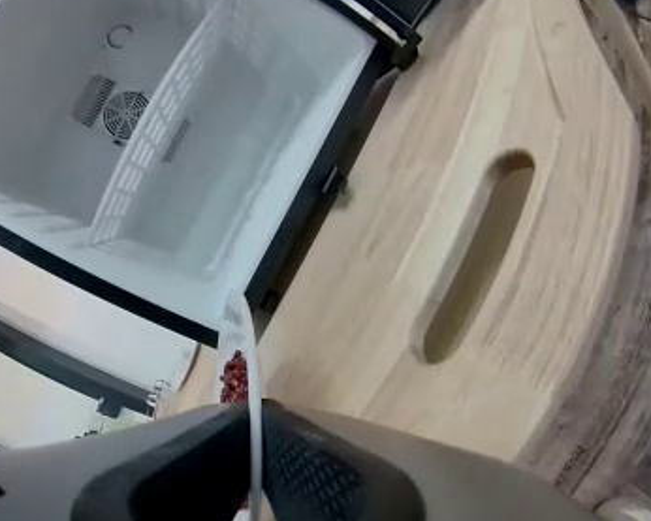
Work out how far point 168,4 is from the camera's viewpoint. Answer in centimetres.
29.3 cm
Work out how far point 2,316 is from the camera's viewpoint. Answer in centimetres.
71.7 cm
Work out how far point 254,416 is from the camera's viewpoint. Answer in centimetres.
9.6 cm
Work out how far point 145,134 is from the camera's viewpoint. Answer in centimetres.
26.0 cm
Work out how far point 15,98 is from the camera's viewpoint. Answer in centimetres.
21.2 cm
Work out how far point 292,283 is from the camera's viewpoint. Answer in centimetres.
31.5 cm
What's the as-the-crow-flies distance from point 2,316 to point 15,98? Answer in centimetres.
117.4 cm
